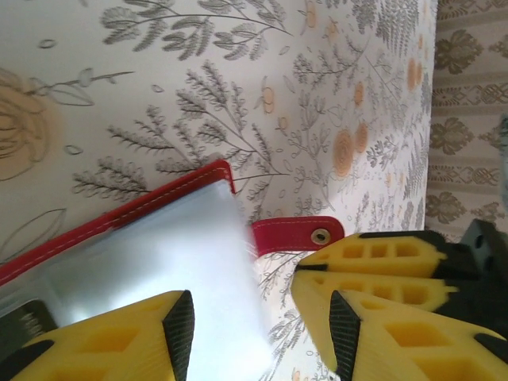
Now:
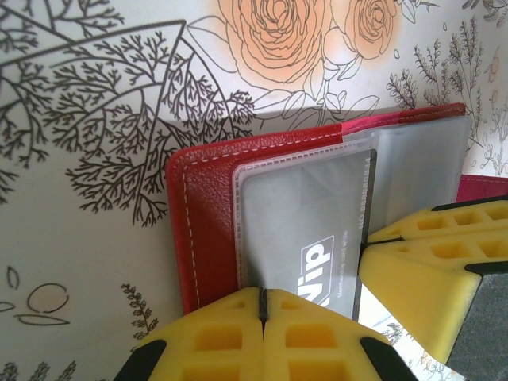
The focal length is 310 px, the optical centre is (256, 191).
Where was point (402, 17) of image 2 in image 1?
[61, 106]
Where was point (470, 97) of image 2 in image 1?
[243, 138]
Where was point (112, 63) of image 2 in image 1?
out of view
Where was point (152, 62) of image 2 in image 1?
out of view
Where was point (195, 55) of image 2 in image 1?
out of view
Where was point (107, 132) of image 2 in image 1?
out of view
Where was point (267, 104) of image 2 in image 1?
out of view
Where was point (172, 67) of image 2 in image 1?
out of view
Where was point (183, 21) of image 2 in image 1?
out of view
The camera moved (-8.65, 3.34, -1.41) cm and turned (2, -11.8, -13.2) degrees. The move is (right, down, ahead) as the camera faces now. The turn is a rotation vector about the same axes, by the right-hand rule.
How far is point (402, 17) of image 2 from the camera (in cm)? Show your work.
Same point in image 1: (61, 106)
Lens distortion: small
Corrected for the turn = (61, 106) rotated by (-2, 11.8, 13.2) degrees = (162, 94)
Shift in x = 162 - 402 = -240 px
Pixels from centre = 162 - 256 = -94 px
Depth = (focal length * move right - pixels from centre * move ahead) / shift = (310 * (-8.65) - (-94) * (-1.41)) / (-240) = (-2681.5 - 132.54) / (-240) = -2814.04 / (-240) = 11.7 cm
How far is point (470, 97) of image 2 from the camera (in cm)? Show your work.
Same point in image 1: (243, 138)
Lens distortion: small
Corrected for the turn = (243, 138) rotated by (-2, 11.8, 13.2) degrees = (318, 154)
Shift in x = 318 - 470 = -152 px
Pixels from centre = 318 - 256 = 62 px
Depth = (focal length * move right - pixels from centre * move ahead) / shift = (310 * (-8.65) - 62 * (-1.41)) / (-152) = (-2681.5 - (-87.42)) / (-152) = -2594.08 / (-152) = 17.1 cm
